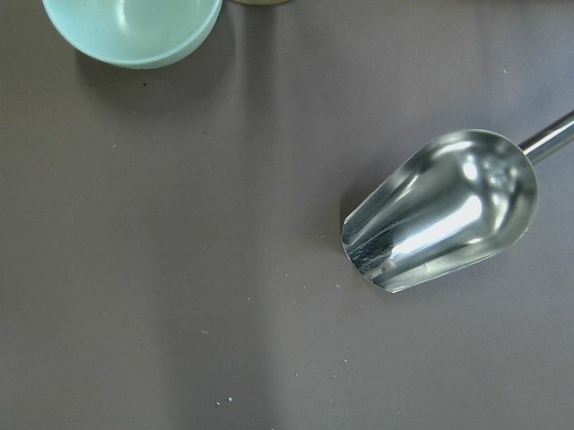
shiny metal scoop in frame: yes
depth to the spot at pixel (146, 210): 14 inches
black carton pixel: not in the image
